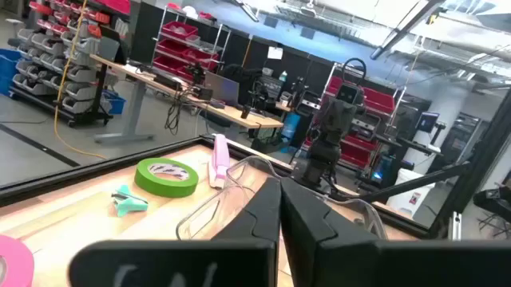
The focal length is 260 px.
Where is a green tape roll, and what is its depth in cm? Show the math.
Position in the image: (168, 188)
Opposite edges: (137, 170), (196, 185)
Apparent span = √((196 − 137)² + (185 − 170)²) = 61 px
True span ≈ 11.2 cm
Distance from the camera = focal length × true span / apparent span = 260 × 11.2 / 61 = 47.7 cm
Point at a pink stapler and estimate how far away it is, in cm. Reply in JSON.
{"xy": [220, 159], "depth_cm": 60.2}
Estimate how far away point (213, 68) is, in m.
5.090
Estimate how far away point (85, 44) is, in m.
2.436
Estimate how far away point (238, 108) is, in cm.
231.4
